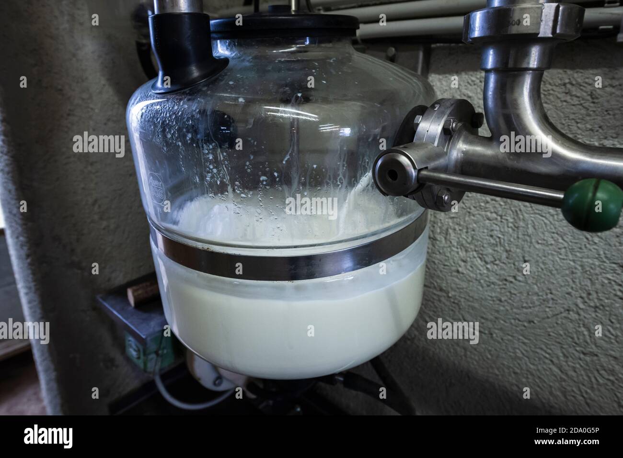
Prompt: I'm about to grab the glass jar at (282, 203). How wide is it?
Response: 31.2 cm

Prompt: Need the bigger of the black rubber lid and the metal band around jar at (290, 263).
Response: the metal band around jar

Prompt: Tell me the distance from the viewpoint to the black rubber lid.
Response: 57.2 cm

